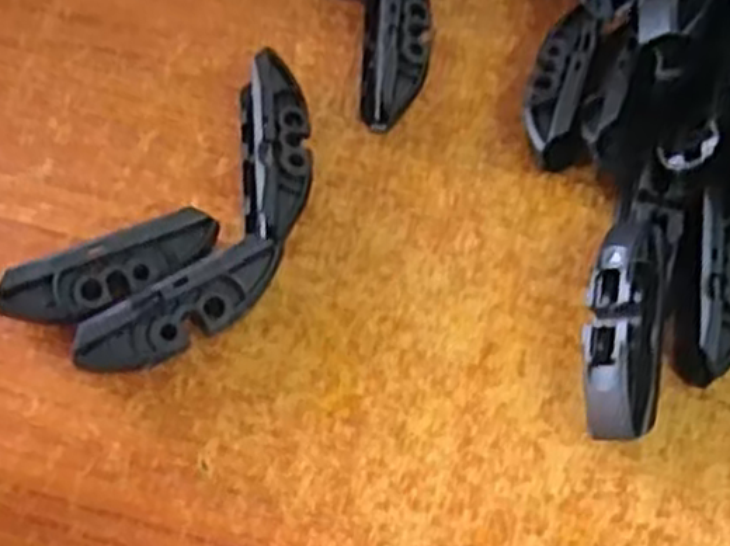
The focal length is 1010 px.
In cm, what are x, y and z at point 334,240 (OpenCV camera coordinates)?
(-1.0, -1.0, 34.7)

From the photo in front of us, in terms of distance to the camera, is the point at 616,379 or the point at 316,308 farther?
the point at 316,308

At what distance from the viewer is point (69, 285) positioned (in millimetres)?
312

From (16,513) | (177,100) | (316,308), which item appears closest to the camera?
(16,513)

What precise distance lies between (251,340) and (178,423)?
36mm

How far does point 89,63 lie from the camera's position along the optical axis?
378 millimetres

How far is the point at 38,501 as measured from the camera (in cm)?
29.8

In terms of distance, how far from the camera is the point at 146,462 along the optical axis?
0.306 metres

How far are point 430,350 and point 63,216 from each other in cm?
13.3

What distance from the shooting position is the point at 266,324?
1.081 feet

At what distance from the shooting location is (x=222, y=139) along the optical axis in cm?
36.6

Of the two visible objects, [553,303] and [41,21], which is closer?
[553,303]

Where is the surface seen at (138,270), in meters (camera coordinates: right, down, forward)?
(-0.072, 0.000, 0.320)

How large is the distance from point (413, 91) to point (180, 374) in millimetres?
132

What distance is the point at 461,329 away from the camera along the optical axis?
334 mm

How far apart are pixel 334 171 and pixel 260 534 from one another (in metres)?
0.132

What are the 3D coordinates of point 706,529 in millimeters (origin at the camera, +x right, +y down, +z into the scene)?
(106, 80, 304)

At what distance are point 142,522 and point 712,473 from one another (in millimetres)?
178

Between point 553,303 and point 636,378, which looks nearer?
point 636,378

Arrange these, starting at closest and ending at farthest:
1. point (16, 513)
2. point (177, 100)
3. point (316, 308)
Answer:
point (16, 513) < point (316, 308) < point (177, 100)

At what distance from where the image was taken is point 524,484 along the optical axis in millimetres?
309

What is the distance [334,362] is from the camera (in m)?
0.325

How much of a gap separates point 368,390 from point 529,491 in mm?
60
